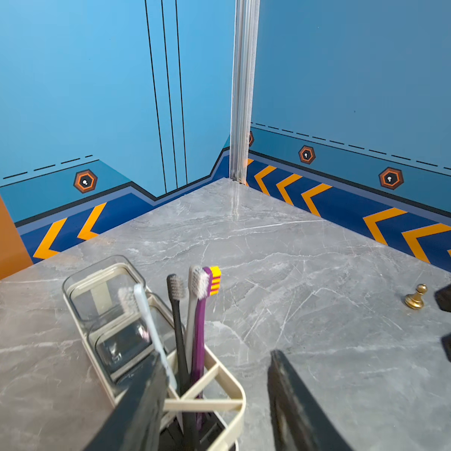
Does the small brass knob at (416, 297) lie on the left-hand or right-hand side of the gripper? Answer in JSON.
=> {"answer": "right"}
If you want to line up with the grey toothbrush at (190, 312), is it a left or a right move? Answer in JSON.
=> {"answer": "left"}
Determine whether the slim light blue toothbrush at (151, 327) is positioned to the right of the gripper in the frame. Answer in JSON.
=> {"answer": false}
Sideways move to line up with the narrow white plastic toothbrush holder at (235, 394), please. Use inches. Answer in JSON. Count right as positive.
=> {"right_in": 0.6}
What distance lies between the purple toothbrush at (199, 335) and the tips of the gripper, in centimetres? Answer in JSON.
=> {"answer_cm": 13.2}
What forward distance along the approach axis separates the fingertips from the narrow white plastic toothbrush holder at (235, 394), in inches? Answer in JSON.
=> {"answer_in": 2.4}
